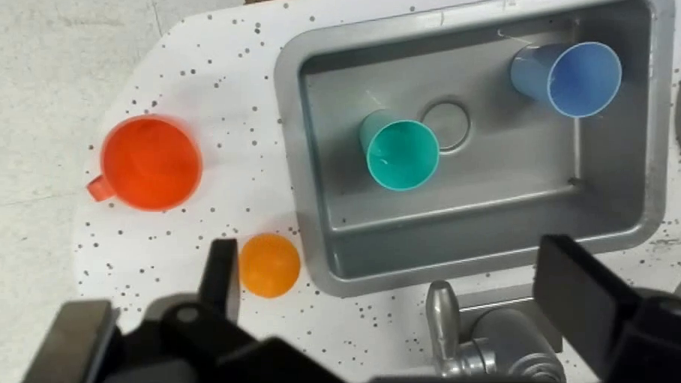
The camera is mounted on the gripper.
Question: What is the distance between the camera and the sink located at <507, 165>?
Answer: 438 millimeters.

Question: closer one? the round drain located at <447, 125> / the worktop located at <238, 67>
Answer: The worktop.

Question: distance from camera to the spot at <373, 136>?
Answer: 378 millimeters.

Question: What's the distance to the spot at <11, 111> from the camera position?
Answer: 837 millimeters.

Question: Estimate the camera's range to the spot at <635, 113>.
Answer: 378 millimeters.

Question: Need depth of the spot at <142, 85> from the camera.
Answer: 338 millimeters.

